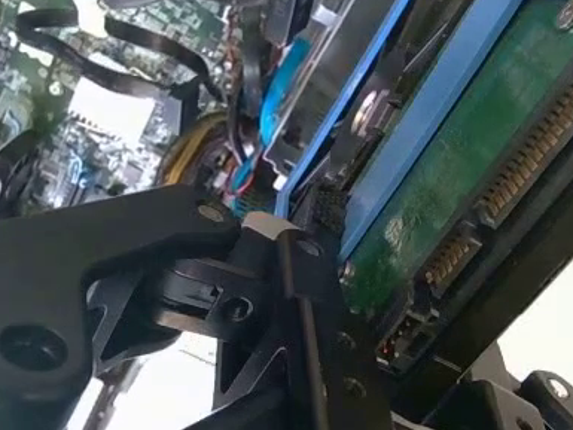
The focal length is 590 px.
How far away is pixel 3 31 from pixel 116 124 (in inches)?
3.13

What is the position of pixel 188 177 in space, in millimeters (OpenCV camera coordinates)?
(-51, -19, 319)

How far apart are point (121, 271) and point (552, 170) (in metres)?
0.067

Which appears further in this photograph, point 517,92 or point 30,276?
point 517,92

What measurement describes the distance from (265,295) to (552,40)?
6.5 cm

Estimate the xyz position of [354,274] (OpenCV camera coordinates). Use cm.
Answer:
(1.5, 1.3, 12.6)

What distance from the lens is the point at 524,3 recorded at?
4.17 inches

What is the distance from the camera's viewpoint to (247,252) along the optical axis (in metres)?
0.113

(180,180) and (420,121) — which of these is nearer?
(420,121)

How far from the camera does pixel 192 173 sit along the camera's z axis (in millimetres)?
322

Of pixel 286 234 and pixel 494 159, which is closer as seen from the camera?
pixel 494 159

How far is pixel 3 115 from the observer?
39.2 cm

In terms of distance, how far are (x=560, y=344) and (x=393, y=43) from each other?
399 millimetres

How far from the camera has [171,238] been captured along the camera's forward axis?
10.0cm

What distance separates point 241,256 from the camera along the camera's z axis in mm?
112

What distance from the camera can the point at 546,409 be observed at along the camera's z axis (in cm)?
10.6

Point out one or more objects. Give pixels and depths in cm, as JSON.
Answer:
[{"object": "disk", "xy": [491, 162], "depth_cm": 9.6}]

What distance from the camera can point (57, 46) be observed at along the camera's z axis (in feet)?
0.757
